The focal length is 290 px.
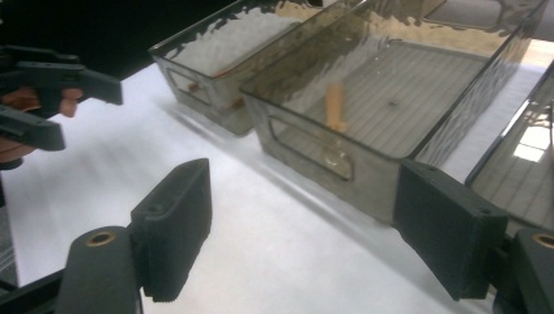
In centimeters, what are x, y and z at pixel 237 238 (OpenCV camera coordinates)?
(-3.2, 6.7, 23.2)

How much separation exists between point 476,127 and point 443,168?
0.059 metres

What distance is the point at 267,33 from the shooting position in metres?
0.470

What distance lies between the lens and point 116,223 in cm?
26.9

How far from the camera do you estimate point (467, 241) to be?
66mm

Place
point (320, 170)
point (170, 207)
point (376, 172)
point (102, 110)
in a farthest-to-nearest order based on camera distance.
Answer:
1. point (102, 110)
2. point (320, 170)
3. point (376, 172)
4. point (170, 207)

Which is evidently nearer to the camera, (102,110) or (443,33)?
(443,33)

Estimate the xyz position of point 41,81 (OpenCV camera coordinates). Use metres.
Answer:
(-0.211, -0.067, 0.253)

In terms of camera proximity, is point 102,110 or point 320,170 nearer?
point 320,170

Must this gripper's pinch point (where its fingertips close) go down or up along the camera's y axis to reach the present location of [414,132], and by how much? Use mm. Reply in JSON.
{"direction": "up", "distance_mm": 29}

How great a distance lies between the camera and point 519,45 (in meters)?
0.247

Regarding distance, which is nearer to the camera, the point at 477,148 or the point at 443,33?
the point at 477,148

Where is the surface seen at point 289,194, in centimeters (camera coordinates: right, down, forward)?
(1.1, 3.3, 25.2)

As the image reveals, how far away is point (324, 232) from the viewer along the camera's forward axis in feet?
0.723

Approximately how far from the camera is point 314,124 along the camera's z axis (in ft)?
0.637

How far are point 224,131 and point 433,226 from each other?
0.917 feet

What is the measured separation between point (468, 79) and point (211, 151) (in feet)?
0.951

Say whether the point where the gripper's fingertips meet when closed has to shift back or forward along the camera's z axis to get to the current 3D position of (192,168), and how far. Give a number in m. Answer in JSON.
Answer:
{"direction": "back", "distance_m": 0.028}

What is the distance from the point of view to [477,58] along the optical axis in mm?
325

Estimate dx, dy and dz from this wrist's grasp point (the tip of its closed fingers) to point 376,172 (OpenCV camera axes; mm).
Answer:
(53, 3, 61)

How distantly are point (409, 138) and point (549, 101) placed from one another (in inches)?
5.11

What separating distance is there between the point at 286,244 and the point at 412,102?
198 millimetres

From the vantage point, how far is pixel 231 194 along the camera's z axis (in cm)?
26.5

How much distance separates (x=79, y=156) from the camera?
359 millimetres

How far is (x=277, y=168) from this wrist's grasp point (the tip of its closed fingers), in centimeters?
16.3

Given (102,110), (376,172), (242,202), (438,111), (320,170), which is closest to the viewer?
(376,172)

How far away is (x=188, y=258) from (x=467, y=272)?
2.71 inches
